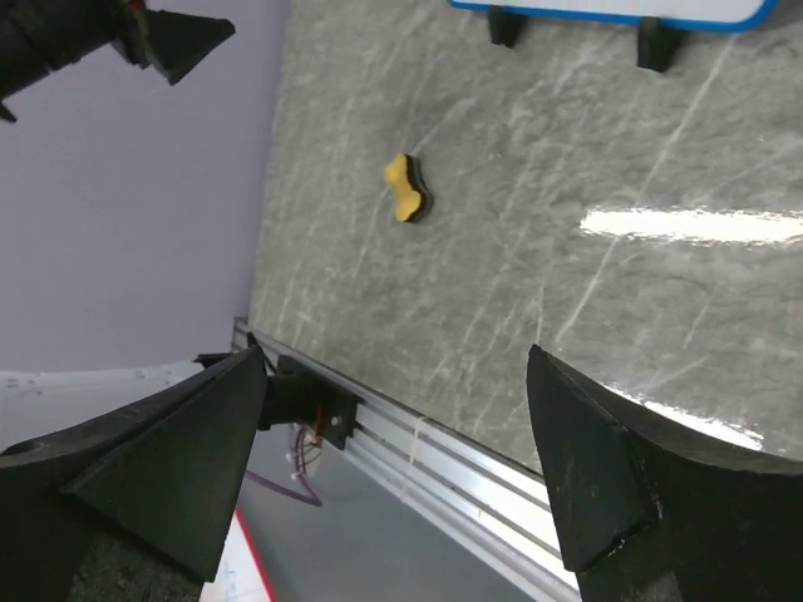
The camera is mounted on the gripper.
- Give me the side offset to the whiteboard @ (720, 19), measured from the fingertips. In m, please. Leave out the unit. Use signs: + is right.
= 0.183
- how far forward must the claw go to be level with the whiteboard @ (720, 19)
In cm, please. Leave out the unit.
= 22.5
